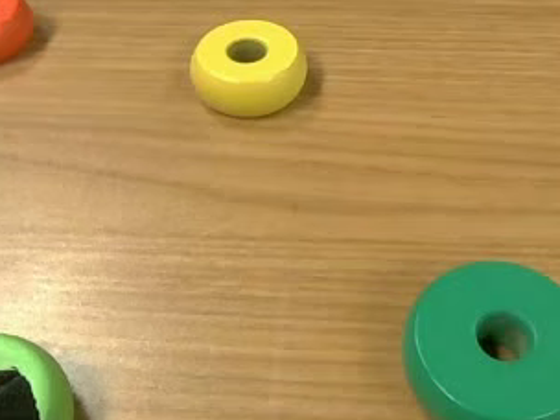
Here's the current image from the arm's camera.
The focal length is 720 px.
Along the camera's viewing axis, the spot at [420, 72] is 12.5 inches out.
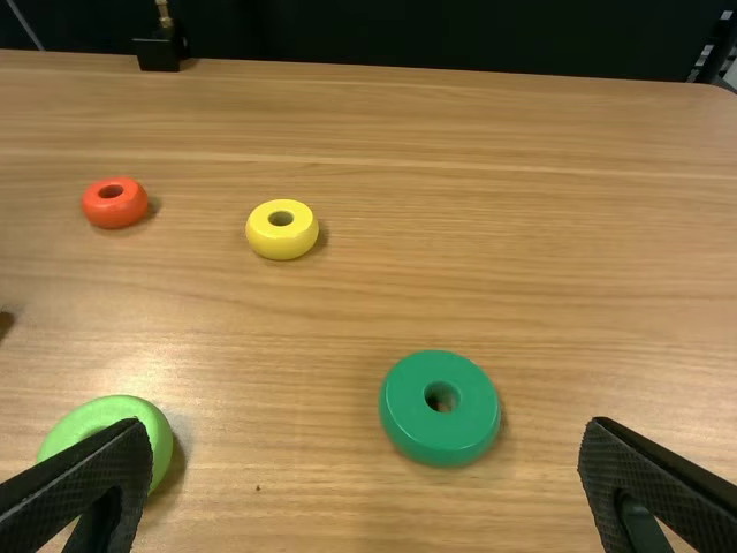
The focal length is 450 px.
Along the camera's viewing axis, the spot at [669, 85] is 21.3 inches out.
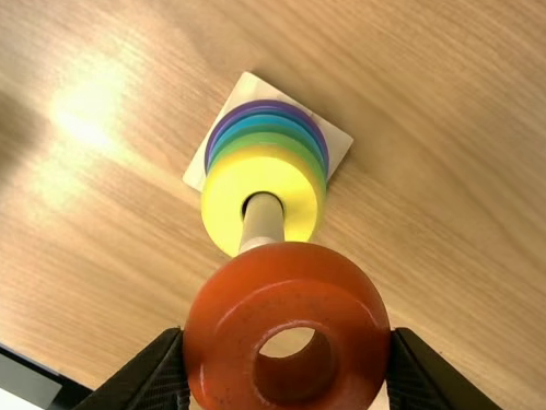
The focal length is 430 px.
Along the camera's viewing axis, the spot at [511, 18] is 10.9 inches out.
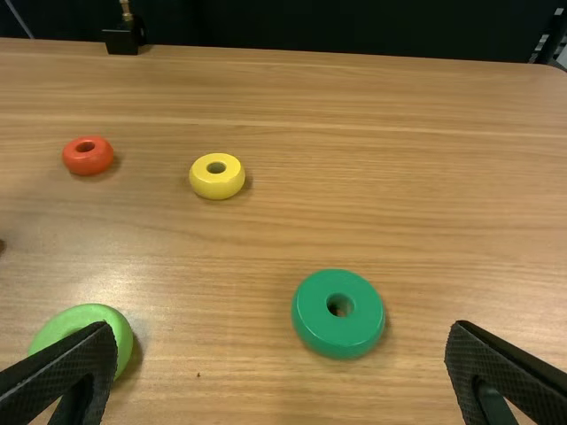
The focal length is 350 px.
Along the camera's viewing axis, the spot at [248, 323] is 8.7 inches out.
